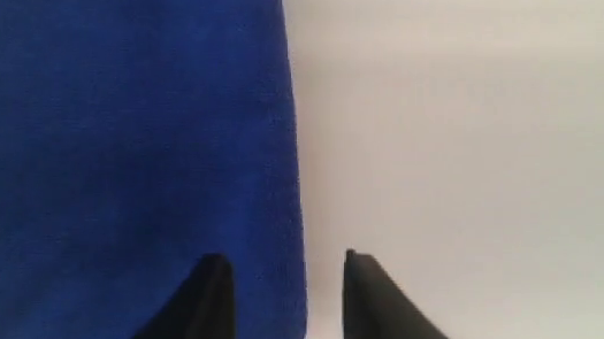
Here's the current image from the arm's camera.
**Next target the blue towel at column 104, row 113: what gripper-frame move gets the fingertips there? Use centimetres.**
left by 5.3 cm / up by 2.3 cm / forward by 5.7 cm

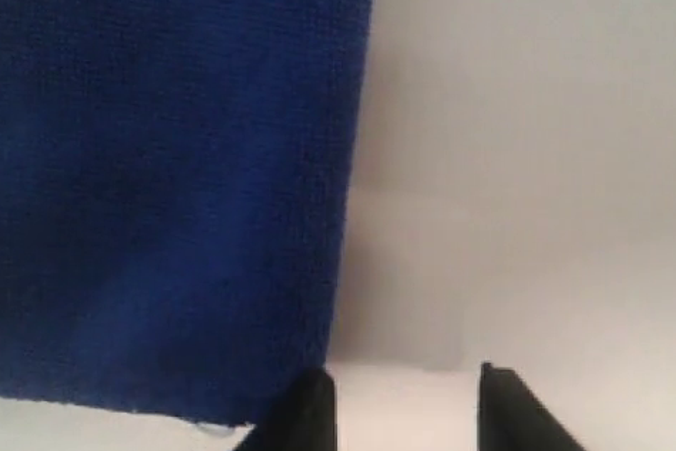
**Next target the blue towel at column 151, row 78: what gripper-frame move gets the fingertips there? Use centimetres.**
left by 4.3 cm / up by 5.5 cm / forward by 1.9 cm

